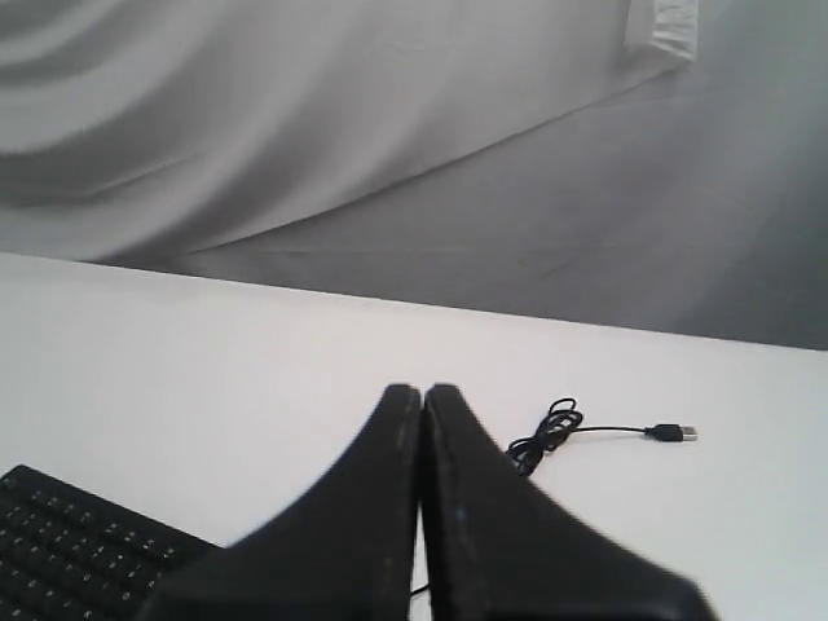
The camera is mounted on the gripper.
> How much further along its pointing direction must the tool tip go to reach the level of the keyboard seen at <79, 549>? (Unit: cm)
26.0
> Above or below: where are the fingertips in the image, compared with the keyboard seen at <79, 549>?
above
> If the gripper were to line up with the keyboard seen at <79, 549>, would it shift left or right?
left
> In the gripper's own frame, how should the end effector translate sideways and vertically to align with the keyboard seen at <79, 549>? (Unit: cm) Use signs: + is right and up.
(-23.2, -25.7)
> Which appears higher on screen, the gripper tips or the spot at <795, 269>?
the spot at <795, 269>
